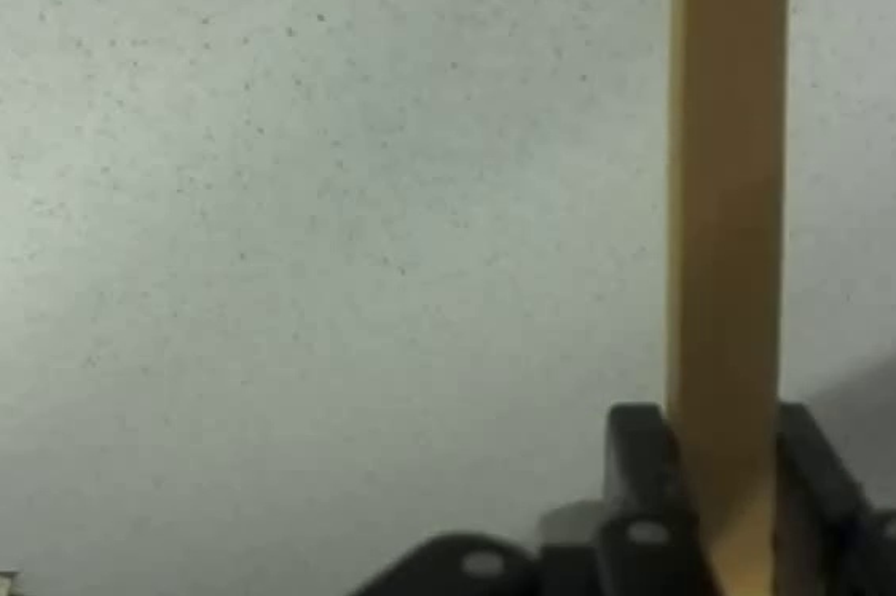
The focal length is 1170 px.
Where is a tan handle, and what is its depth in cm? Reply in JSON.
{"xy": [734, 74], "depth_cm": 14.1}
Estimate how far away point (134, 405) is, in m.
0.48
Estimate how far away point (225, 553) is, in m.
0.60
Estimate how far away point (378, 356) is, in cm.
48.7
